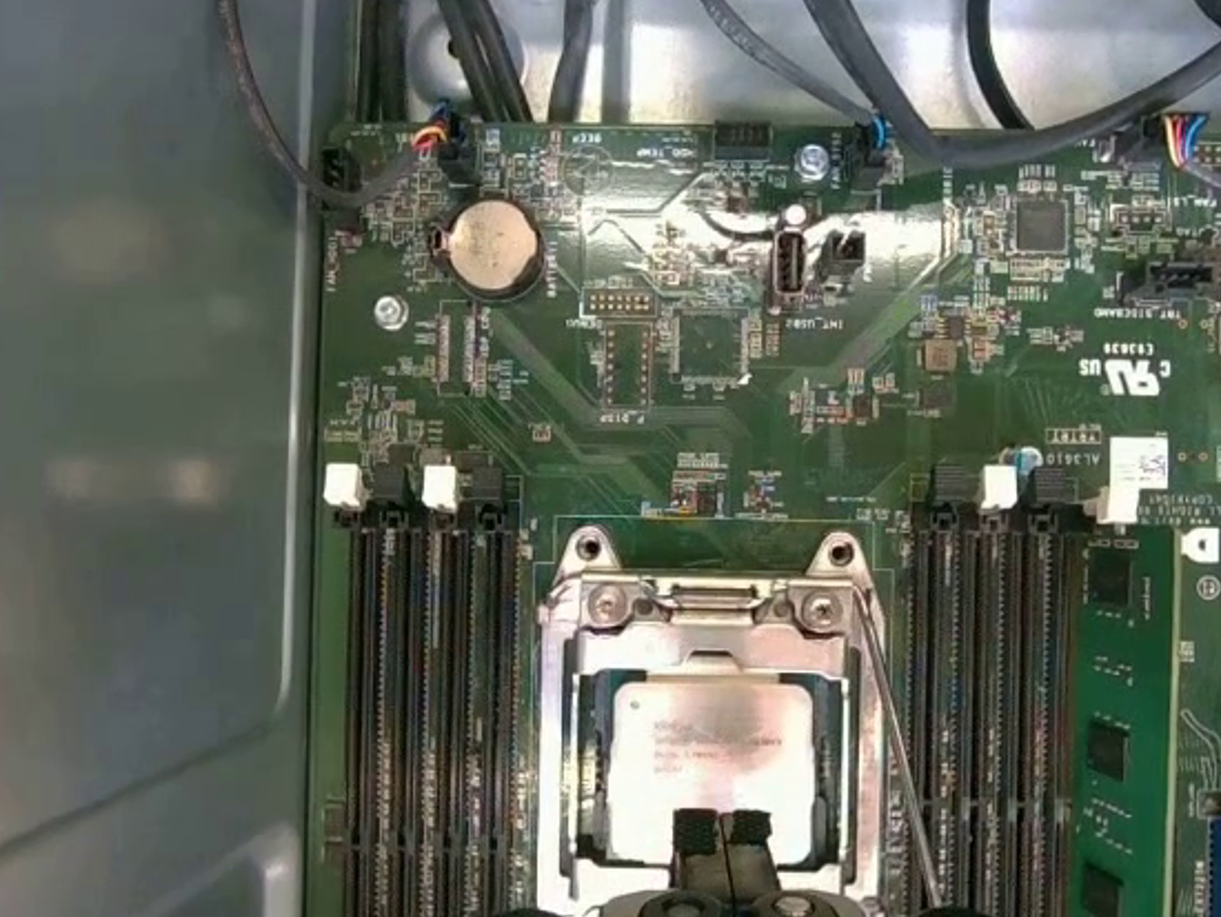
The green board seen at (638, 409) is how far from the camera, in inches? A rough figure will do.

roughly 8 inches

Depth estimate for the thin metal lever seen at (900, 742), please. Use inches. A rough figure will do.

roughly 8 inches

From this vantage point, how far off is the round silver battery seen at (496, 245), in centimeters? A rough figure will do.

roughly 19 centimeters

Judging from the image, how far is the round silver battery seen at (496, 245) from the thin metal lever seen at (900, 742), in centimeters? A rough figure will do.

roughly 14 centimeters

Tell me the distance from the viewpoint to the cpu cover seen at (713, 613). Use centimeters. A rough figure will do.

roughly 19 centimeters

